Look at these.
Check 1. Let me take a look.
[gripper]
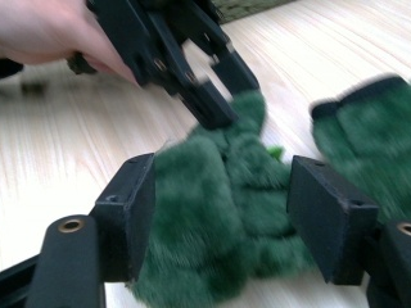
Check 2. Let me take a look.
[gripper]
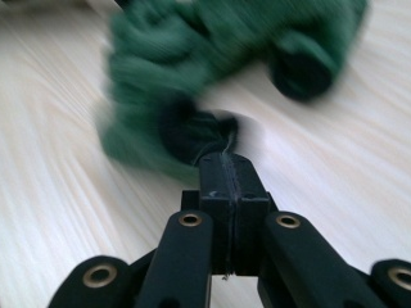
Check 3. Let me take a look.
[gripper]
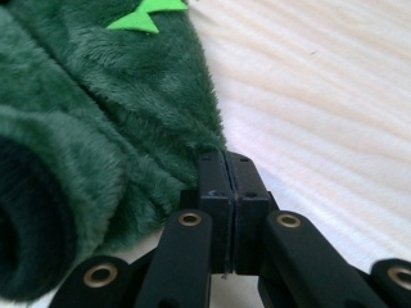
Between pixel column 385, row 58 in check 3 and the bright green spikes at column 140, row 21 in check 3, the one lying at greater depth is pixel column 385, row 58 in check 3.
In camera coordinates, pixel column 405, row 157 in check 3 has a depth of 4.9in.
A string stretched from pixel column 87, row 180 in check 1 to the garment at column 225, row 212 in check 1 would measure 4.7in.
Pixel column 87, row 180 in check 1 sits 8.3in from the camera.
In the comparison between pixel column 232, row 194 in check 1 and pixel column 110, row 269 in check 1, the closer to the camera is pixel column 110, row 269 in check 1.
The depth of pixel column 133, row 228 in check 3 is 3.5in.
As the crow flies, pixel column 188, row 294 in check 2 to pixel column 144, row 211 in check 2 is 4.4in.
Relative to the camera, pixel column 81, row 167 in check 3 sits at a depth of 3.0in.
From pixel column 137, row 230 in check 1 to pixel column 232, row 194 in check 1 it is 3.7in.
